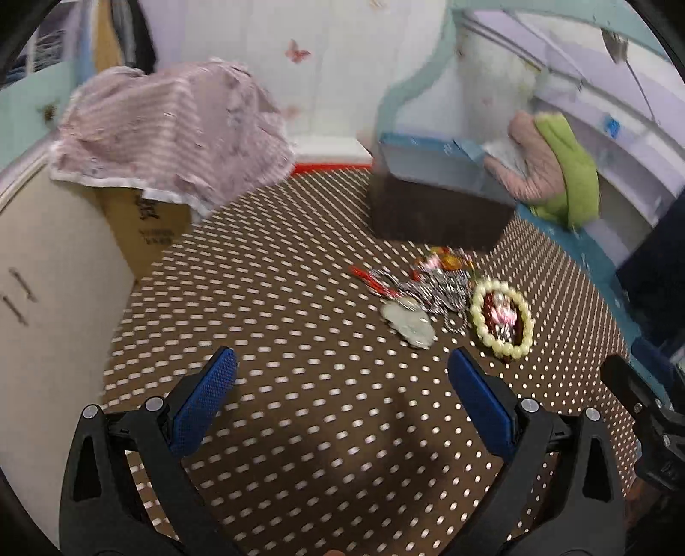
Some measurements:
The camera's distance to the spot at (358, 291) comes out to twenty centimetres.
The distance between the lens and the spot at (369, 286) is twenty-one centimetres.
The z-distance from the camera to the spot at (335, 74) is one hundred eight centimetres.
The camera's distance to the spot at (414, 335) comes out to seventeen centimetres.
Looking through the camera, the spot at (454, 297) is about twenty centimetres away.
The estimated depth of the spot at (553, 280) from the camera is twenty-five centimetres.
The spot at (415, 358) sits seventeen centimetres from the camera.
